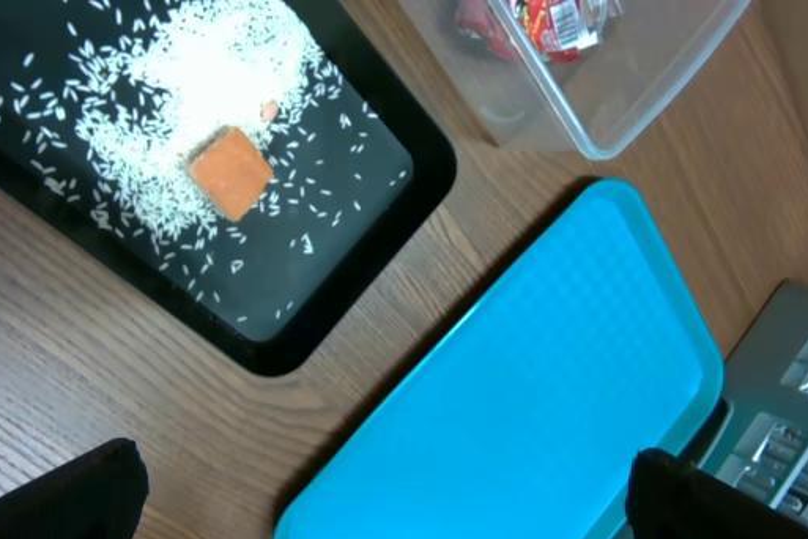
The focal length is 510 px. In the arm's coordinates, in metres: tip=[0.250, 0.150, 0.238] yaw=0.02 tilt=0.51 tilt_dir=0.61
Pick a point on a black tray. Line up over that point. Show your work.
Black tray: at (279, 306)
Spot straight below the gripper: (218, 273)
Error right in the picture ≈ 0.037 m
Error up in the picture ≈ -0.024 m
Picture right, in the arm's axes = (cos(yaw), sin(yaw)) = (cos(0.02), sin(0.02)) = (1.000, 0.020)
Picture up, in the arm's axes = (-sin(yaw), cos(yaw)) = (-0.020, 1.000)
Move = error right × picture right + error up × picture up = 0.037 × (1.000, 0.020) + (-0.024) × (-0.020, 1.000) = (0.037, -0.023) m
New position = tip + move = (0.250, 0.150) + (0.037, -0.023) = (0.287, 0.127) m
Length of the move = √(0.037² + (-0.023)²) = 0.044 m
Already lined up (within 0.02 m)? 0.044 ≥ 0.02, so no
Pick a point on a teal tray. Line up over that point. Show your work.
Teal tray: at (569, 379)
Spot straight below the gripper: (218, 273)
Error right in the picture ≈ 0.292 m
Error up in the picture ≈ -0.111 m
Picture right, in the arm's axes = (cos(yaw), sin(yaw)) = (cos(0.02), sin(0.02)) = (1.000, 0.020)
Picture up, in the arm's axes = (-sin(yaw), cos(yaw)) = (-0.020, 1.000)
Move = error right × picture right + error up × picture up = 0.292 × (1.000, 0.020) + (-0.111) × (-0.020, 1.000) = (0.294, -0.105) m
New position = tip + move = (0.250, 0.150) + (0.294, -0.105) = (0.544, 0.045) m
Length of the move = √(0.294² + (-0.105)²) = 0.312 m
Already lined up (within 0.02 m)? 0.312 ≥ 0.02, so no
